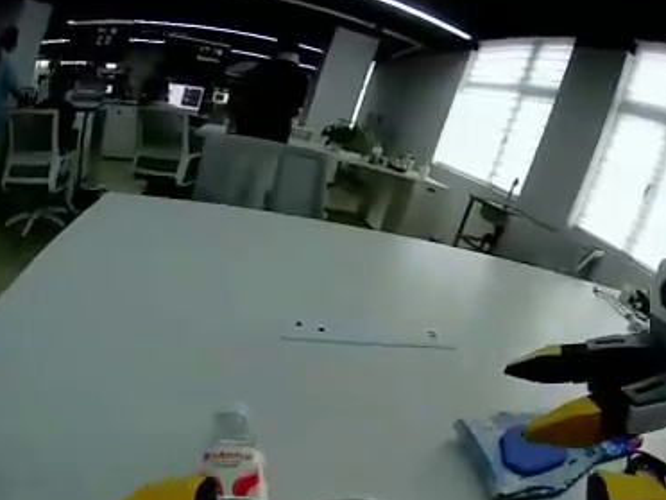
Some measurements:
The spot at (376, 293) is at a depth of 0.7 meters.
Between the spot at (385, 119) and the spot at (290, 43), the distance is 4.0 meters.
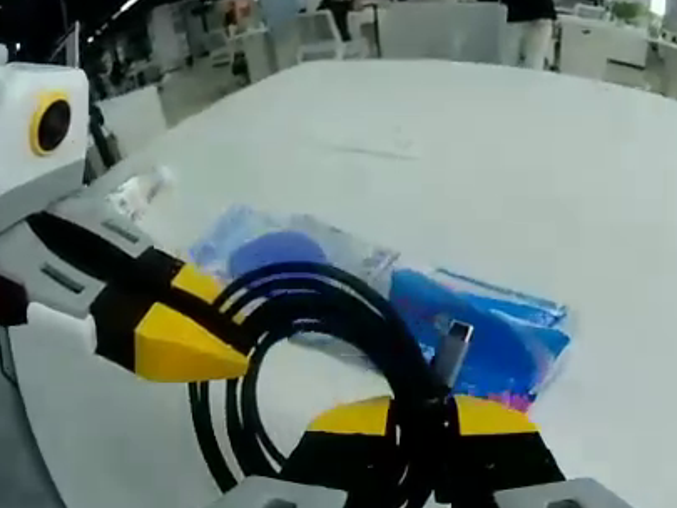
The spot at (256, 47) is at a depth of 3.9 meters.
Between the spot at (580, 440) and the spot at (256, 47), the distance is 4.8 meters.
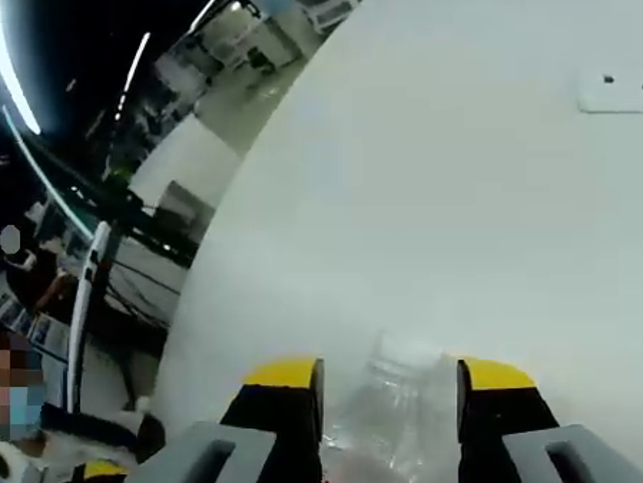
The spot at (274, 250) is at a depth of 0.3 meters.
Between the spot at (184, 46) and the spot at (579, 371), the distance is 5.7 meters.
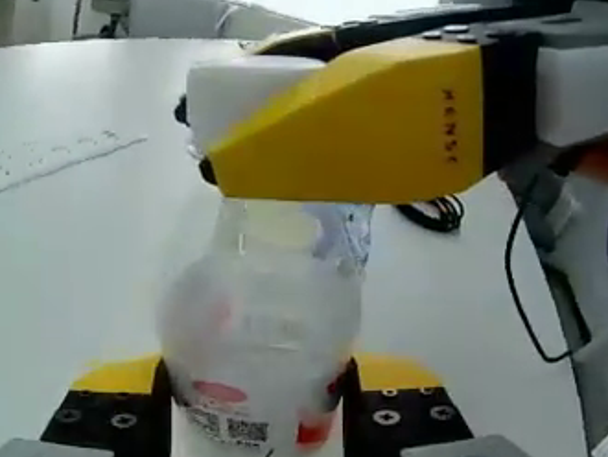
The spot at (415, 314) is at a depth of 0.3 meters.
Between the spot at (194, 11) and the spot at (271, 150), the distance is 3.0 meters.
